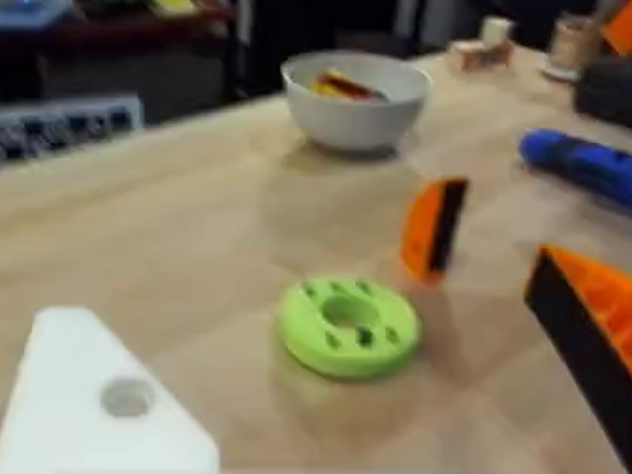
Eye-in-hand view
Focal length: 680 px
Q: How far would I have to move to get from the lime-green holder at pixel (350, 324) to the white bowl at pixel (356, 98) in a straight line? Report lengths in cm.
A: ~31.9 centimeters
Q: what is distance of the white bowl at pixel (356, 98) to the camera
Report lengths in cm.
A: ~71.8 centimeters
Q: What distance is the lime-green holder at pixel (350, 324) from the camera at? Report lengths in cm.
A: ~47.2 centimeters
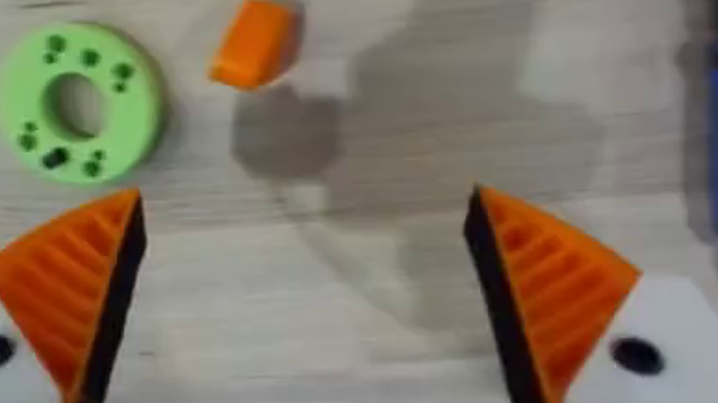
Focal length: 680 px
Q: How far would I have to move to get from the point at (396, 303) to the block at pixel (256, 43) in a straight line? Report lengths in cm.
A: ~18.0 centimeters
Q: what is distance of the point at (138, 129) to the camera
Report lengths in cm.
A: ~35.4 centimeters
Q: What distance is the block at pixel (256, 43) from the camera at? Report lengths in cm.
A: ~29.3 centimeters
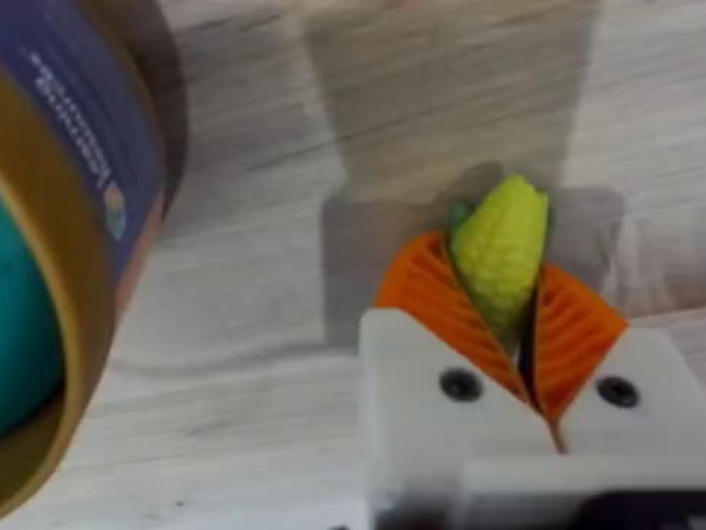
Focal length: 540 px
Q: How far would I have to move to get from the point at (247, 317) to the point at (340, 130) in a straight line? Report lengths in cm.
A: ~8.0 centimeters
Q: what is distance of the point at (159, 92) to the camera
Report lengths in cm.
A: ~17.3 centimeters
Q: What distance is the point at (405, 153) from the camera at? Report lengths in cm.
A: ~18.4 centimeters
